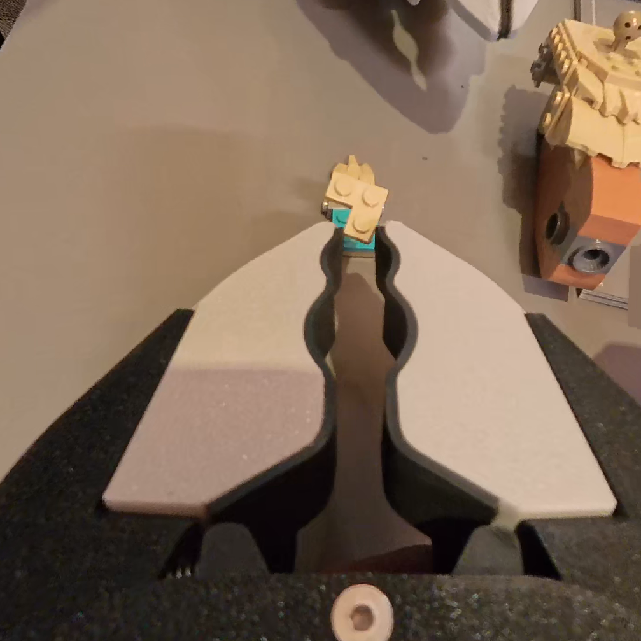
Length of the straight line joining the spot at (38,221) and the spot at (201,290)? Measure in cm.
Answer: 6.4 centimeters.
depth check: the spot at (235,366) vs the spot at (201,290), which is farther
Answer: The spot at (201,290).
What depth does the camera see the spot at (225,111) at? Measure in cm.
Answer: 20.8 centimeters.
What's the camera depth reading for the spot at (408,450)? Measure in cm.
Answer: 7.2 centimeters.
Which object lies further away from the lens, the spot at (38,221) or the spot at (309,469)?
Answer: The spot at (38,221).
distance camera the spot at (166,65)
Measure in cm.
Answer: 21.5 centimeters.
